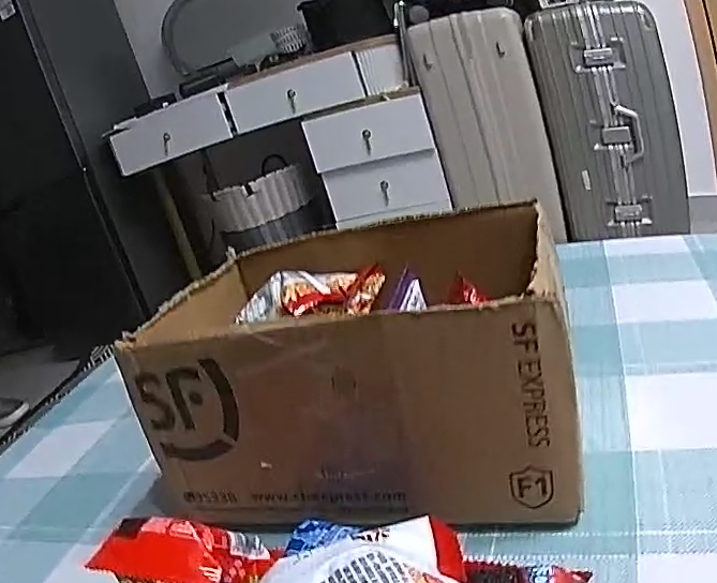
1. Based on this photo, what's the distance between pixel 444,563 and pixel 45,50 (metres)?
2.22
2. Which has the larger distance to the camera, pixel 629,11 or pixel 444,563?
pixel 629,11
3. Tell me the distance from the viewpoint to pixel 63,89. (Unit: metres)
1.99
